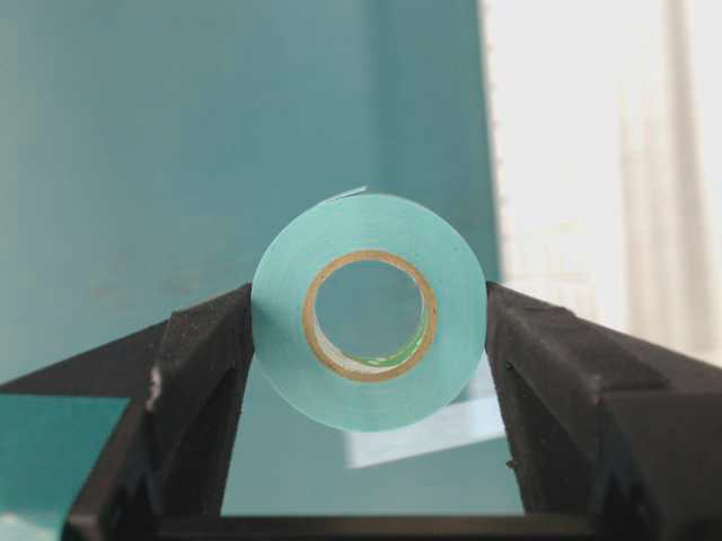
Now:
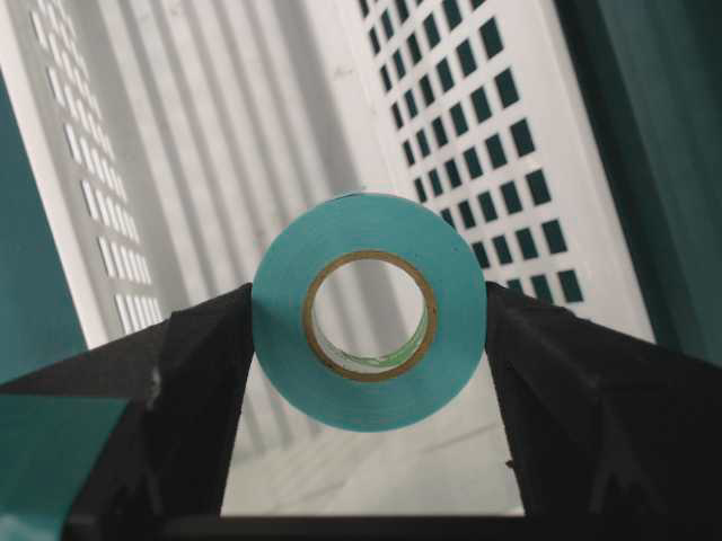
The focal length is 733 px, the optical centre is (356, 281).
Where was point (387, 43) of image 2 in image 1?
out of view
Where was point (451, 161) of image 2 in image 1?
out of view
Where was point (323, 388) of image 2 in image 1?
moved
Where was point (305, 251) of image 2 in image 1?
moved
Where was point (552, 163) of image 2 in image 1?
out of view
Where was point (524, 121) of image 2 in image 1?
out of view
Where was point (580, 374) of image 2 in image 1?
on the gripper
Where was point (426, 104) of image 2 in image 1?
out of view
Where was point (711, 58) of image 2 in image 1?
out of view
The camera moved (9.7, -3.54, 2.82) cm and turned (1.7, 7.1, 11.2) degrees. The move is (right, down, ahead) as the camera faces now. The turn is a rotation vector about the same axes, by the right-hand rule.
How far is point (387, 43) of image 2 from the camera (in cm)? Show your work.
In image 1: out of view, so can't triangulate
Depth ≈ 29.3 cm
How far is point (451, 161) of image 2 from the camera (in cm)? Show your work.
In image 1: out of view, so can't triangulate
Depth ≈ 27.1 cm
